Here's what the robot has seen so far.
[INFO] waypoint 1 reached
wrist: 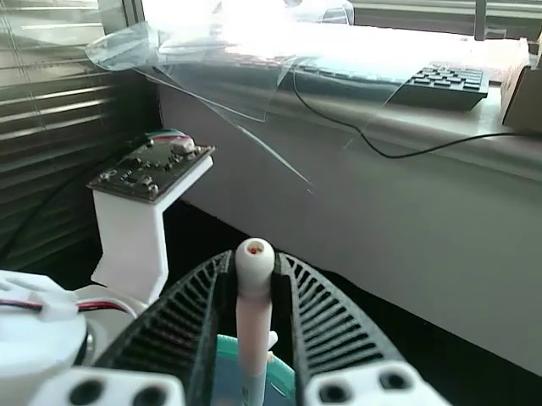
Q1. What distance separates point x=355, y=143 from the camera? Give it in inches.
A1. 14.8

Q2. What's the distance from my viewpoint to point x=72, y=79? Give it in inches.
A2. 20.3

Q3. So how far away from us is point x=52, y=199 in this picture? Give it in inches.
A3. 21.4

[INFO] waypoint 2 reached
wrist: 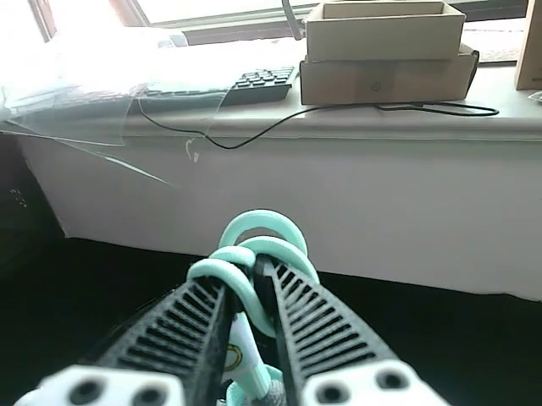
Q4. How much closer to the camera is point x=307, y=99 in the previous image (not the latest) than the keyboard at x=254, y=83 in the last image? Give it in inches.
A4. 3.3

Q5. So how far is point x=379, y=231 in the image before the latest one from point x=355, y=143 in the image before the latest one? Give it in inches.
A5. 4.1

